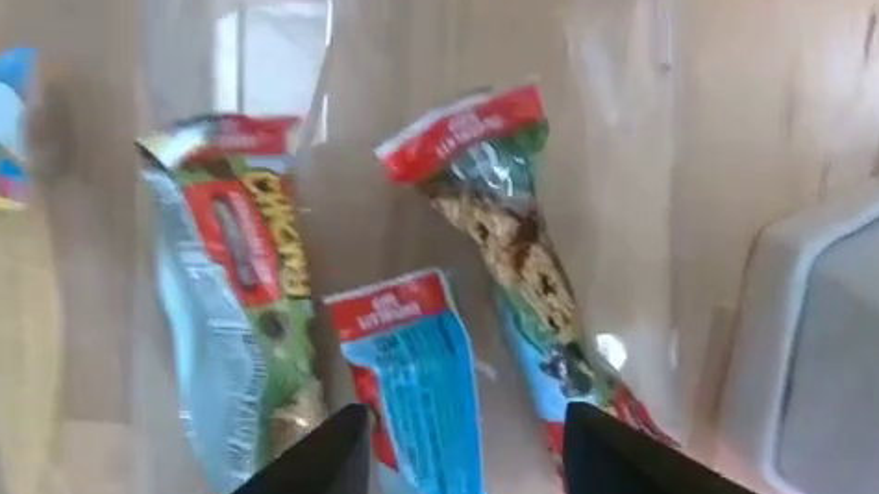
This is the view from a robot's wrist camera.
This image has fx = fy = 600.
Query: What is the distance between the camera and the blue-and-white bar @ (419, 450)? (Unit: millimetres)
Result: 152 mm
Query: How far laterally do the gripper fingers have to travel to be aligned with the blue-and-white bar @ (419, 450)? (Unit: millimetres)
Result: 8 mm to the left
